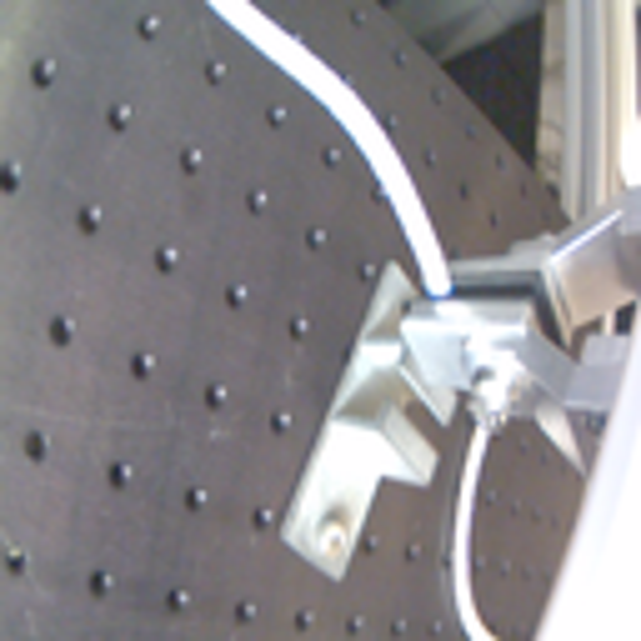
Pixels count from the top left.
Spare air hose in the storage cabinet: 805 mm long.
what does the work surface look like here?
It's a dark grey-brown flat surface with a regular grid of small round holes.
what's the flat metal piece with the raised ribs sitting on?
It's sitting on the dark plate with the grid of holes.
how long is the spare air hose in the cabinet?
The spare air hose is 805 mm long.
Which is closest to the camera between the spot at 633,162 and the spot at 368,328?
spot at 368,328
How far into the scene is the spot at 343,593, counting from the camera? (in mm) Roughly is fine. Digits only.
186
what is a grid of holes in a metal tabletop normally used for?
Bolting down parts and fixtures
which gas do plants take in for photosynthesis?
Carbon dioxide
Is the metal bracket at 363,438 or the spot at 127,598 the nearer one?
spot at 127,598
